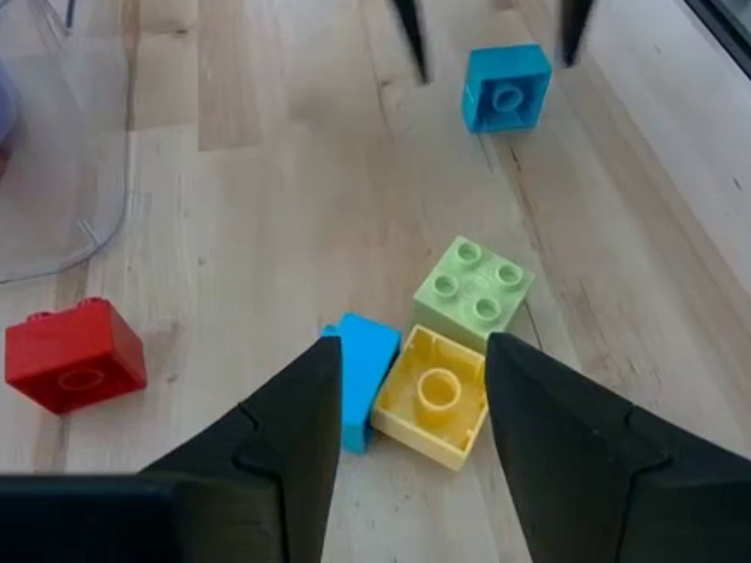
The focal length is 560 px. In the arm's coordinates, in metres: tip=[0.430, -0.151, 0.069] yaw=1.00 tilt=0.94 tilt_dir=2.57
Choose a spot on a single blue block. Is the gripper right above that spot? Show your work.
Single blue block: at (506, 86)
Going straight down, the gripper lands at: (401, 451)
Error right in the image ≈ 0.049 m
Error up in the image ≈ 0.149 m
Image right, in the arm's axes = (cos(yaw), sin(yaw)) = (cos(1.00), sin(1.00)) = (0.540, 0.841)
Image up, in the arm's axes = (-sin(yaw), cos(yaw)) = (-0.841, 0.540)
Move = error right × image right + error up × image up = 0.049 × (0.540, 0.841) + 0.149 × (-0.841, 0.540) = (-0.099, 0.122) m
Target = tip + move = (0.430, -0.151) + (-0.099, 0.122) = (0.331, -0.029) m
Length of the move = √((-0.099)² + 0.122²) = 0.157 m
Lined up (within 0.02 m)? 0.157 ≥ 0.02, so no
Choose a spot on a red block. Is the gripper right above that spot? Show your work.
Red block: at (72, 354)
Going straight down, the gripper lands at: (401, 451)
Error right in the image ≈ -0.100 m
Error up in the image ≈ 0.024 m
Image right, in the arm's axes = (cos(yaw), sin(yaw)) = (cos(1.00), sin(1.00)) = (0.540, 0.841)
Image up, in the arm's axes = (-sin(yaw), cos(yaw)) = (-0.841, 0.540)
Move = error right × image right + error up × image up = -0.100 × (0.540, 0.841) + 0.024 × (-0.841, 0.540) = (-0.074, -0.071) m
Target = tip + move = (0.430, -0.151) + (-0.074, -0.071) = (0.356, -0.222) m
Length of the move = √((-0.074)² + (-0.071)²) = 0.103 m
Lined up (within 0.02 m)? 0.103 ≥ 0.02, so no
